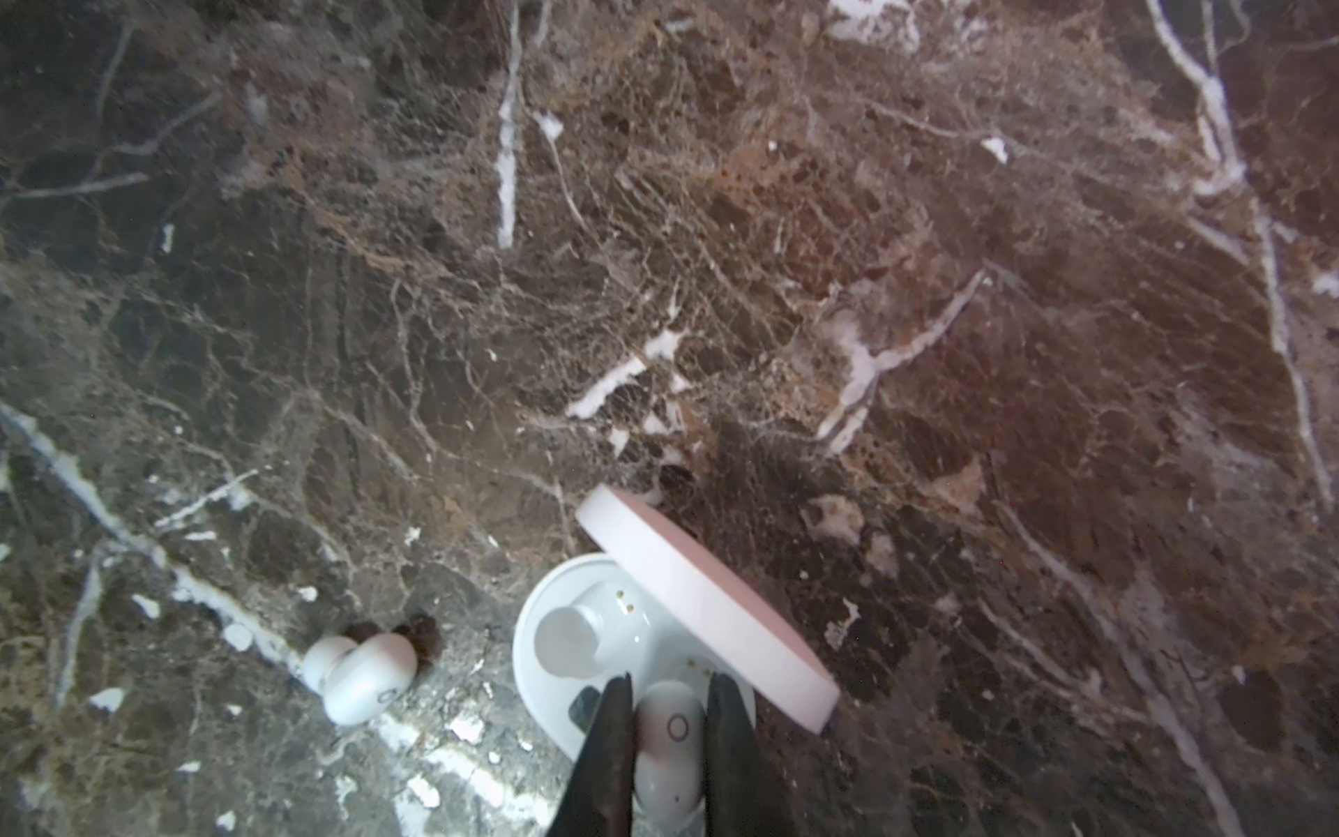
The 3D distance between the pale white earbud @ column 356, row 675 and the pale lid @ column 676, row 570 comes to 3.5 in.
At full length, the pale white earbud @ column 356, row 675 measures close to 1.1 in.
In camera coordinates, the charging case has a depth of 4.2 in.
